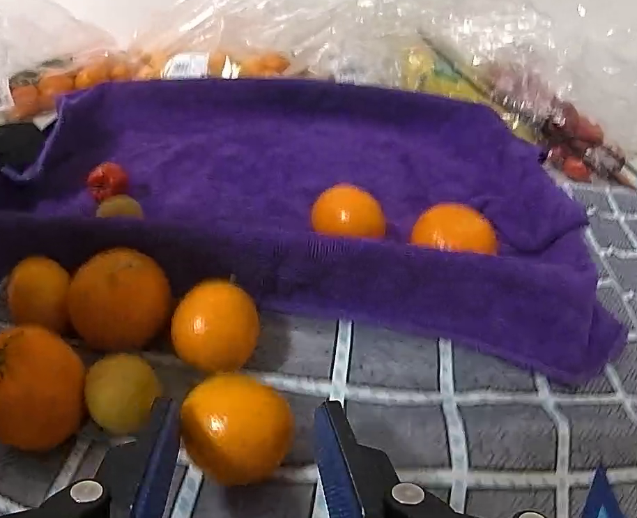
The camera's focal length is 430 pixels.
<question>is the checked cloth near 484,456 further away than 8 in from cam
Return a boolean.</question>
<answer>False</answer>
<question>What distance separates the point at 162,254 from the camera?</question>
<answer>Its depth is about 16.4 cm.</answer>
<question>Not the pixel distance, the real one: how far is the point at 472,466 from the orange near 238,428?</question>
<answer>approx 7.9 cm</answer>
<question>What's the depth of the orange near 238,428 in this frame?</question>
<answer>Its depth is about 10.6 cm.</answer>
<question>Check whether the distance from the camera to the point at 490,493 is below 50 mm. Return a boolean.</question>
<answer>False</answer>
